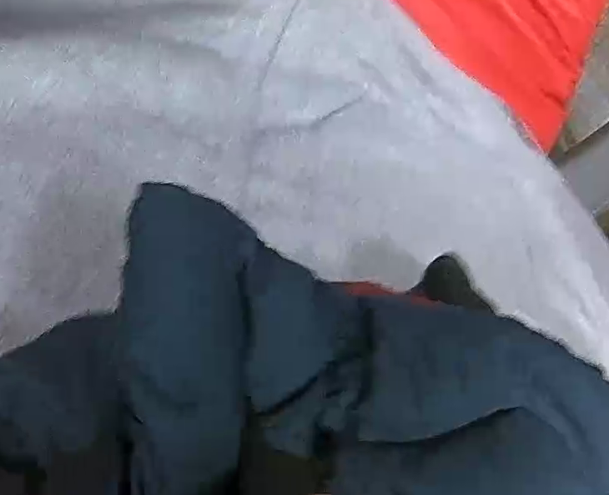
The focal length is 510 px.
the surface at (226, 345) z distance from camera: 11.4 cm.
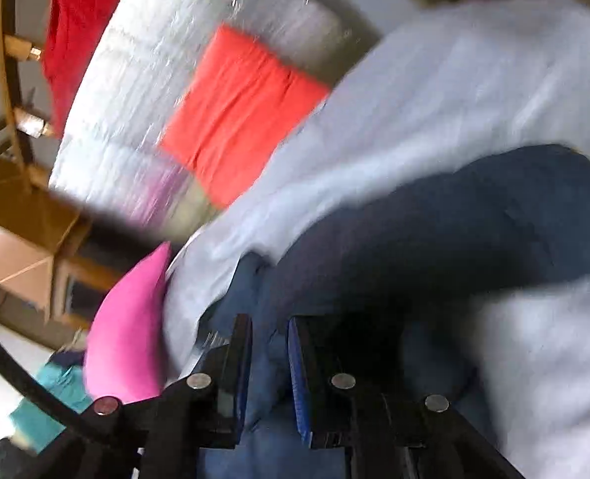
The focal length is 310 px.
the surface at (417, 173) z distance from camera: 25.4 cm.
